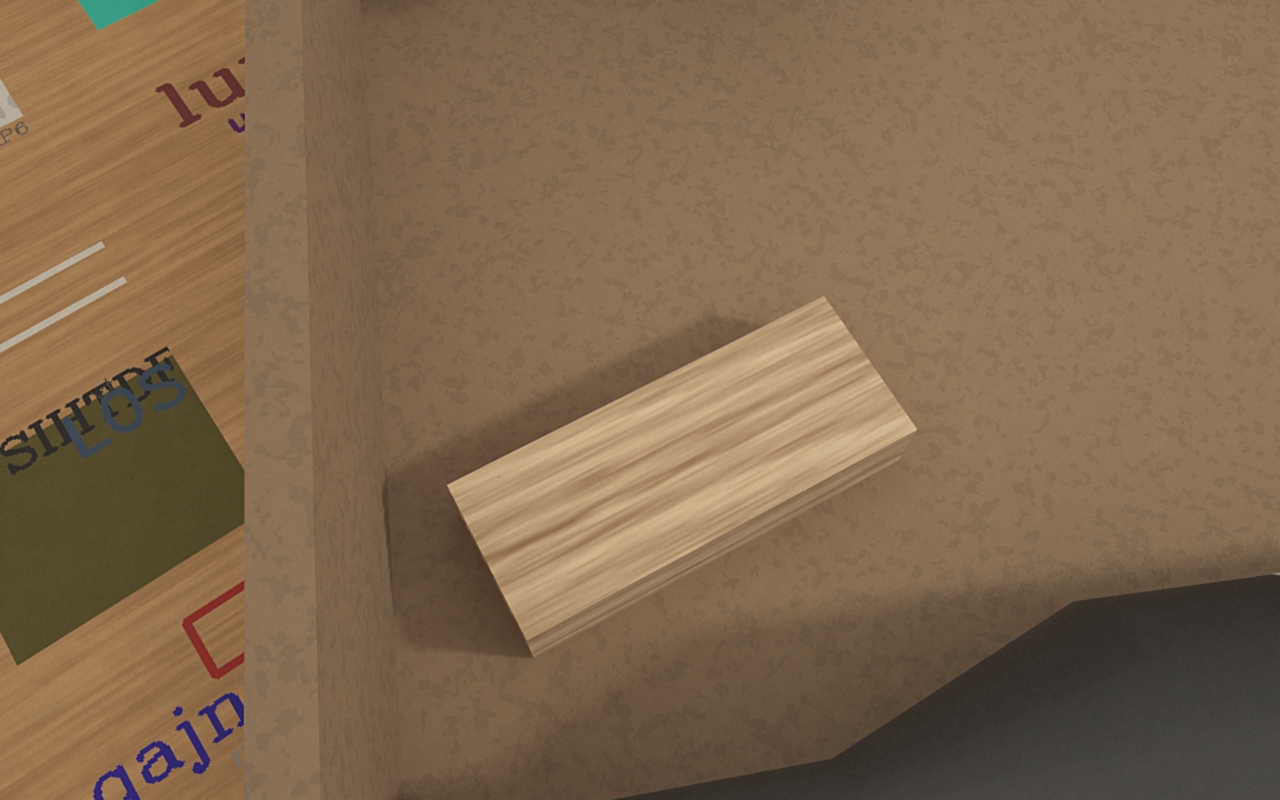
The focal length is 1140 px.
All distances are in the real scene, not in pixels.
Q: need distance the spot at pixel (x=508, y=473) to the spot at pixel (x=632, y=97)
A: 12.2 cm.
Q: Estimate how far from the lens the block seen at (x=680, y=473) is.
A: 25.1 cm.
Q: Roughly how far is the spot at pixel (x=333, y=477) from the block seen at (x=680, y=473) in the actual scene?
A: 7.7 cm.
Q: what is distance between the spot at pixel (x=258, y=594) and the spot at pixel (x=1145, y=503)
A: 20.0 cm.
Q: Need depth of the spot at pixel (x=609, y=689) from the camera.
A: 25.2 cm.
Q: Which is farther out, the spot at pixel (x=333, y=477) or the spot at pixel (x=967, y=32)?
A: The spot at pixel (x=967, y=32).
